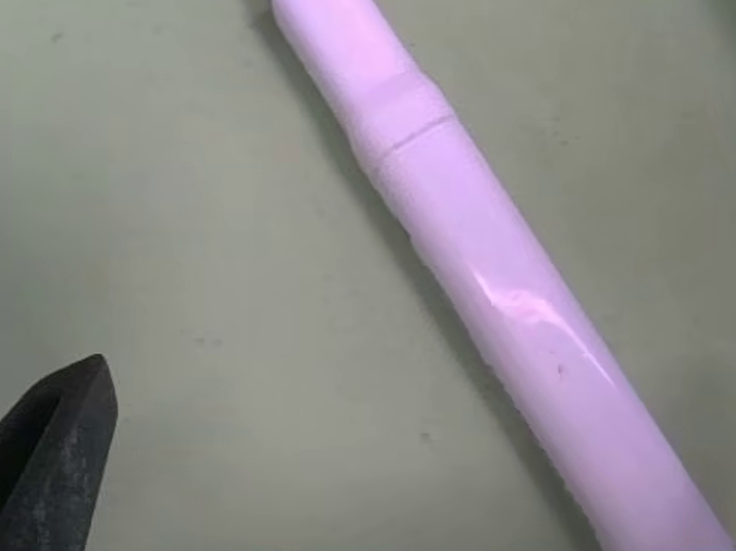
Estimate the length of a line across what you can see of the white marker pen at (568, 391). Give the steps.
Actual span ≈ 1.5 cm
Endpoints: (525, 419), (615, 362)
Span in pixels = √((615 - 525)² + (419 - 362)²) = 107 px
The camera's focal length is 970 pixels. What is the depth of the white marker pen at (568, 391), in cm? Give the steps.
Distance from the camera = focal length · actual span / span in pixels = 970 · 1.5 / 107 = 13.6 cm
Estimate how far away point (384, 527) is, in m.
0.149
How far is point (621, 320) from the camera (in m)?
0.152
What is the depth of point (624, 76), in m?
0.156
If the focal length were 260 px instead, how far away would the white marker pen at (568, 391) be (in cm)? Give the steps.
Distance from the camera = focal length · actual span / span in pixels = 260 · 1.5 / 107 = 3.6 cm
